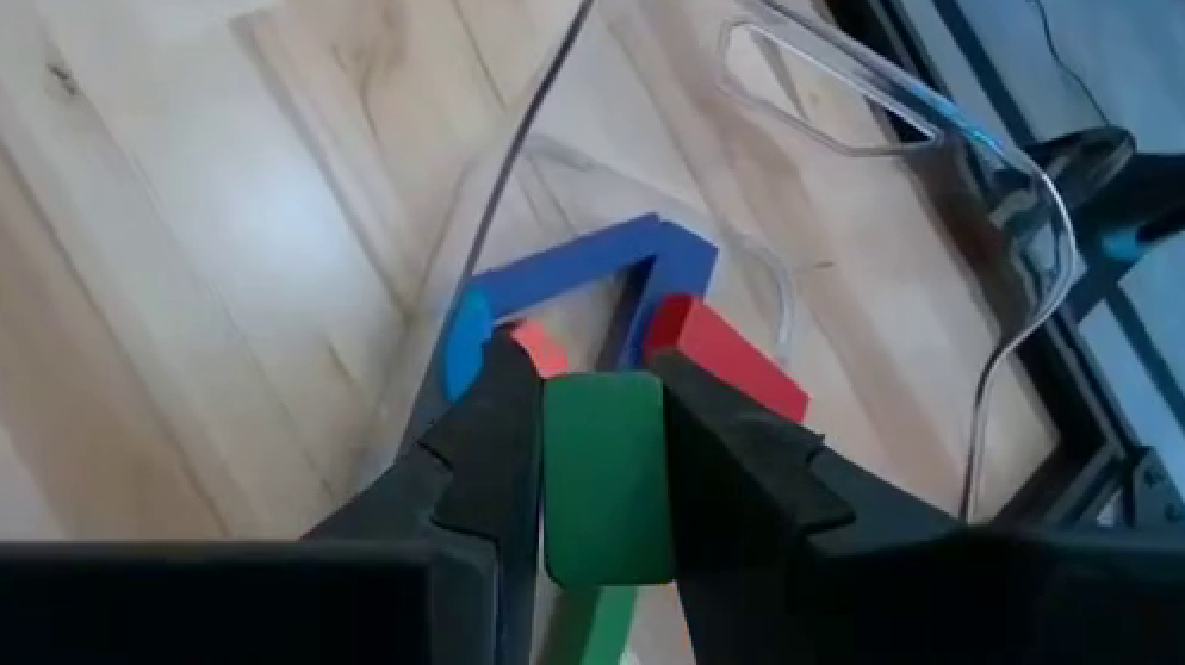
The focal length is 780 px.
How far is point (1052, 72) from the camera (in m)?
1.749
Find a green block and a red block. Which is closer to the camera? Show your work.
Green block: pixel (609, 544), depth ≈ 8.8 cm
Red block: pixel (687, 327), depth ≈ 25.7 cm
Depths: 8.8 < 25.7
Closer to the camera: green block
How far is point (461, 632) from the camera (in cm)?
5.5
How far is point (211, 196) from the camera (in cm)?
24.4
